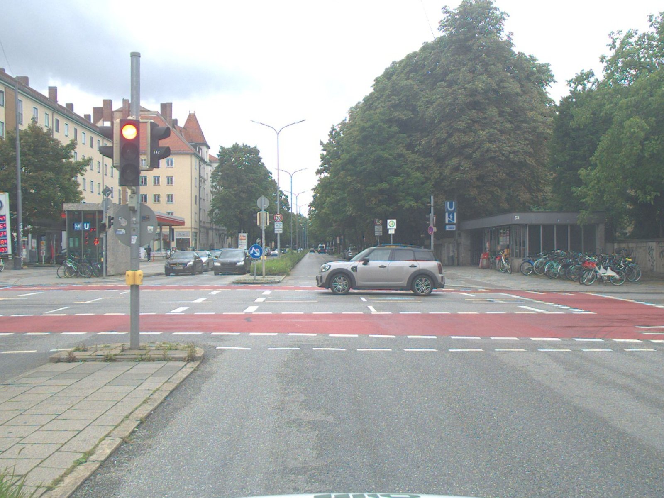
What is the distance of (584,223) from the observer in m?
35.2

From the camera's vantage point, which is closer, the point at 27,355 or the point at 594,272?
the point at 27,355

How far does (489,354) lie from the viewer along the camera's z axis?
9.86 metres

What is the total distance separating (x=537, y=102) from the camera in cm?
4803

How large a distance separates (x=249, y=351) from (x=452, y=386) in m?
3.44

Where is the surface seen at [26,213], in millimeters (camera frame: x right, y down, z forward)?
(-24650, -2709, 54018)

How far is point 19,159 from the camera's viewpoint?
44.9 metres

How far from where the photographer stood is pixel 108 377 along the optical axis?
7.65m

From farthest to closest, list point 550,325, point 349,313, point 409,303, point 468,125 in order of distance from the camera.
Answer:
1. point 468,125
2. point 409,303
3. point 349,313
4. point 550,325

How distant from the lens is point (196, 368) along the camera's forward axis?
27.4ft

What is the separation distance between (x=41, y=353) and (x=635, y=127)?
22.9 meters

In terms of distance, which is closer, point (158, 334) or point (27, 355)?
point (27, 355)

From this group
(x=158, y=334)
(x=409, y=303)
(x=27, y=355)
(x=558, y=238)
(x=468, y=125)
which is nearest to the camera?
(x=27, y=355)

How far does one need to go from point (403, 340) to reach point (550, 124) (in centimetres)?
4009

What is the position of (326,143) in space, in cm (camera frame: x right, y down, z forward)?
(-63, -1108, 7393)

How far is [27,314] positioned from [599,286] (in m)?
20.8

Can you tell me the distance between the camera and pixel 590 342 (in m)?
11.0

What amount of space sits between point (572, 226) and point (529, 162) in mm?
8965

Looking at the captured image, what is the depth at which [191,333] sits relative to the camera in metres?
12.0

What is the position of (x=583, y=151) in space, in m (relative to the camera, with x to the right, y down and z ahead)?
(13.92, -5.14, 37.12)

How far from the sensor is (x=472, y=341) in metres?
11.1

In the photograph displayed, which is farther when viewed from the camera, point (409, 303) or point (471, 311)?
point (409, 303)

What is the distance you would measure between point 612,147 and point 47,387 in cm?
2743
